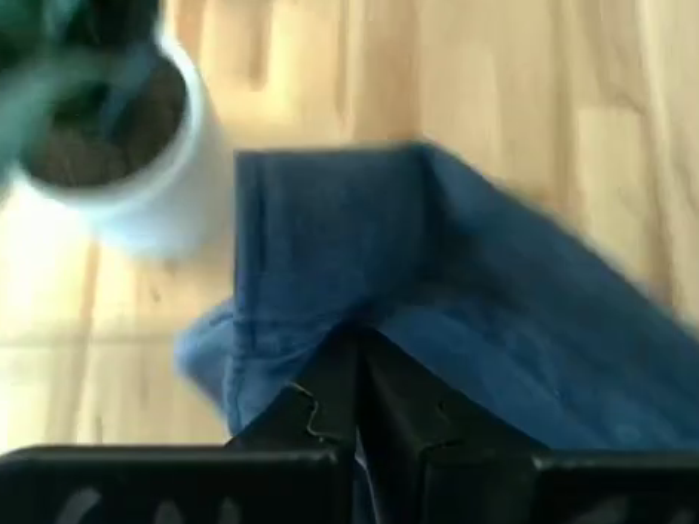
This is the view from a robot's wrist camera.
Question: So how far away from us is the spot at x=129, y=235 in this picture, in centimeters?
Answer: ~22 centimeters

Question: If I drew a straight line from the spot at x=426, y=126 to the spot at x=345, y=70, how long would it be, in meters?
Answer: ~0.06 meters

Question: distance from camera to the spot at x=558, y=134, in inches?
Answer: ~11 inches

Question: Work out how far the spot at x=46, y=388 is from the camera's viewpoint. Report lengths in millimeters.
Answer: ~241 millimeters

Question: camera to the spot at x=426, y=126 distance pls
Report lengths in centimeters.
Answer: ~28 centimeters

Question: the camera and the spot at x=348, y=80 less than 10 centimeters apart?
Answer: No

